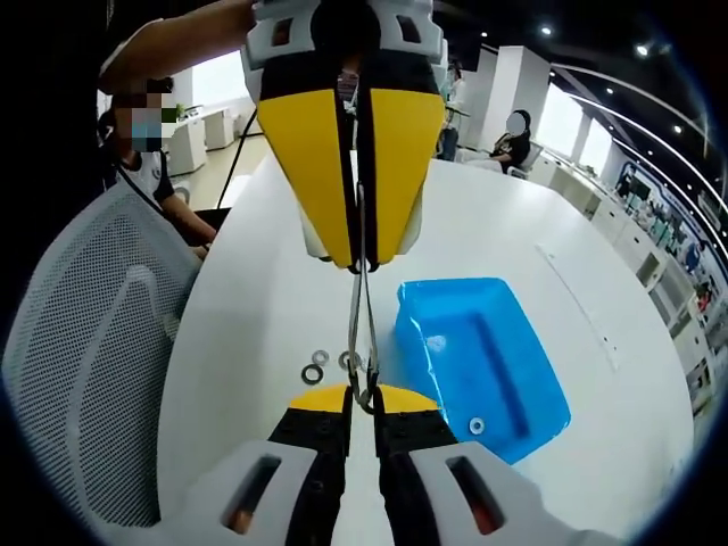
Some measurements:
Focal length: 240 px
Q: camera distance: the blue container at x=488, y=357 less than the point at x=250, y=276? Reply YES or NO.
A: YES.
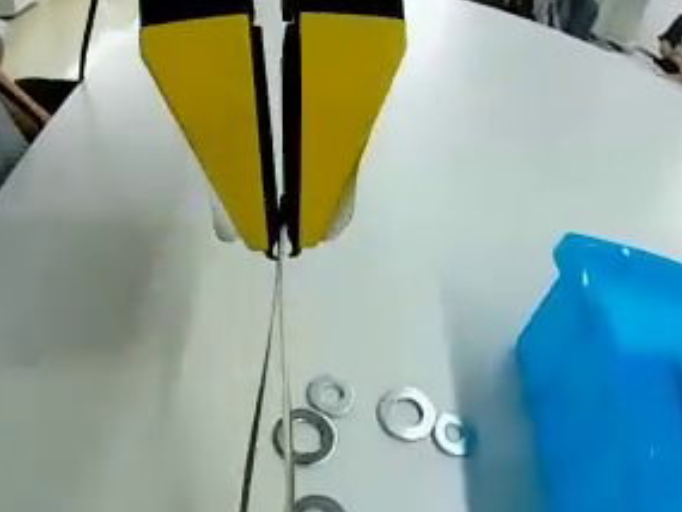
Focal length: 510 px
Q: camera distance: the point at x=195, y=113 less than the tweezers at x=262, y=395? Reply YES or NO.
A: YES.
